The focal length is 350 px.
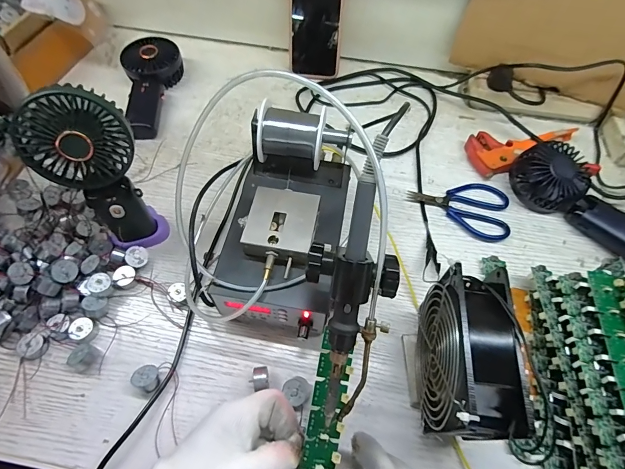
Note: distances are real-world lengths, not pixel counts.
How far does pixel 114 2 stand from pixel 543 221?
749 millimetres

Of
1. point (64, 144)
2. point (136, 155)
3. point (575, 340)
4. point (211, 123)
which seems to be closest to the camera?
point (64, 144)

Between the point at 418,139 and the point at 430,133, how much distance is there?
32 mm

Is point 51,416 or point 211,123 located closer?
point 51,416

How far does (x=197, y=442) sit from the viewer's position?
261 mm

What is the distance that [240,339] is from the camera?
0.370 m

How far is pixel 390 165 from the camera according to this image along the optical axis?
0.487 metres

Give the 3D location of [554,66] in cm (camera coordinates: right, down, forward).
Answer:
(33.4, -23.2, 49.1)

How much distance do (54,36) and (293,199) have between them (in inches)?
18.05

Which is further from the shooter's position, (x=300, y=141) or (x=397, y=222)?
(x=397, y=222)

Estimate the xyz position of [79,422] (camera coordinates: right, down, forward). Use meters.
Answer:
(-0.213, 0.172, 0.324)

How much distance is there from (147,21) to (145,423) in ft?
2.093

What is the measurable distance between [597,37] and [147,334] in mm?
647

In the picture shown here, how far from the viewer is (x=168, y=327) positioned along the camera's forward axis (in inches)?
14.68

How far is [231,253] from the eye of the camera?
0.337 m

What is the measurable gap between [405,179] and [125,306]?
0.372 m

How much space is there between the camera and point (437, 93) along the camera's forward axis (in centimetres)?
56.4

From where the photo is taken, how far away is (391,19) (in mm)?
531

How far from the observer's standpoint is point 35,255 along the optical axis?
0.373 meters

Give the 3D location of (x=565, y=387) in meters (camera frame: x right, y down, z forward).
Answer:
(0.232, 0.140, 0.325)

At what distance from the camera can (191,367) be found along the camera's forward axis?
35.3cm

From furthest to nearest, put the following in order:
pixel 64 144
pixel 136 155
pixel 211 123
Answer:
pixel 211 123 → pixel 136 155 → pixel 64 144

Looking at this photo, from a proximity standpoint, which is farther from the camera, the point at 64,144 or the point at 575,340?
the point at 575,340
